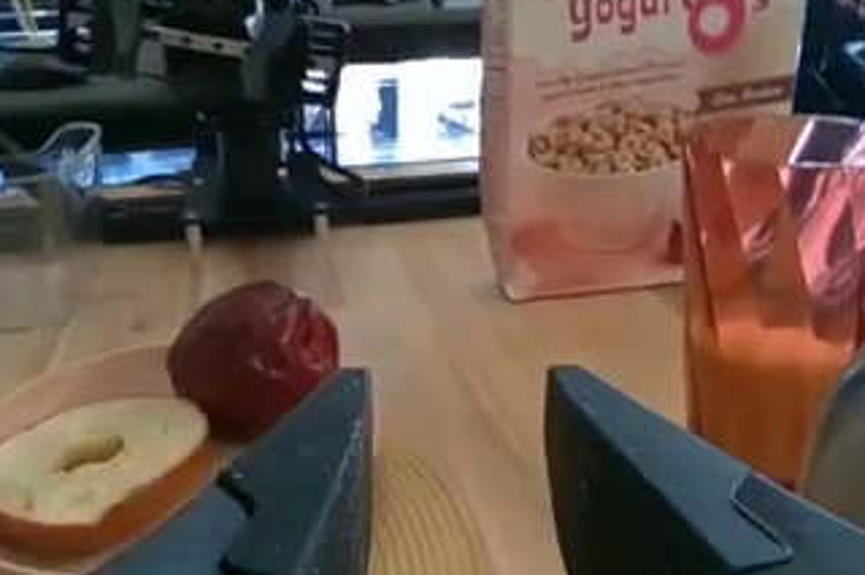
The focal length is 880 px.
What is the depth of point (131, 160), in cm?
101.5
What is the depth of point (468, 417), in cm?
46.8
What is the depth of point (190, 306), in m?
0.623
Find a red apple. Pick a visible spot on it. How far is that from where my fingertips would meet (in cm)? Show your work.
Where the fingertips would meet: pixel (464, 403), depth ≈ 10.9 cm
Red apple: pixel (258, 344), depth ≈ 41.5 cm
Forward = object depth - fingertip depth = 41.5 - 10.9 = 30.6 cm
Right of the fingertips ≈ -6.8 cm
Down from the fingertips ≈ 2.4 cm
Total distance = √(forward² + right² + down²) = √(30.6² + (-6.8)² + 2.4²) = 31.4 cm
